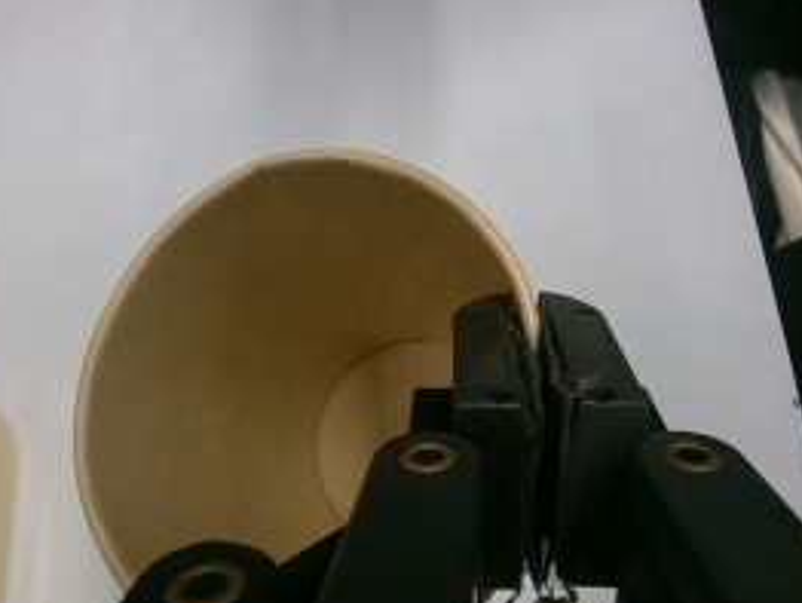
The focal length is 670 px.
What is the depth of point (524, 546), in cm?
8.4
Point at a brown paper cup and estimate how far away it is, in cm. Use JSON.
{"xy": [270, 338], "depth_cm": 17.7}
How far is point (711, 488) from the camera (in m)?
0.07
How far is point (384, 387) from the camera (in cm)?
20.7
